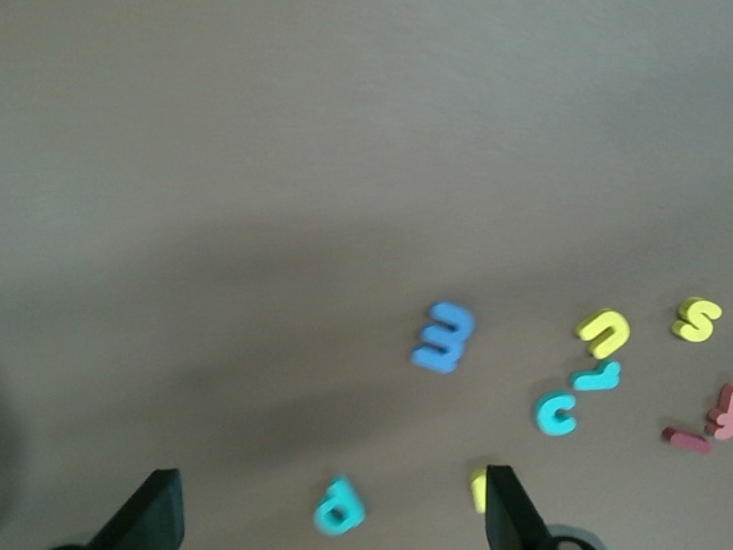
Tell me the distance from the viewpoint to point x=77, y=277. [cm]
~26.7 cm.
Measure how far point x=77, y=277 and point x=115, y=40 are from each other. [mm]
~120 mm.
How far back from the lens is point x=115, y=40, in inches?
~9.6 in.
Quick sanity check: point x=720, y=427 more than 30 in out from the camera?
No.
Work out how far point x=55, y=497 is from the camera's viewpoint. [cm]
~29.2 cm.
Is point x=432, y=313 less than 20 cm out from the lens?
No.
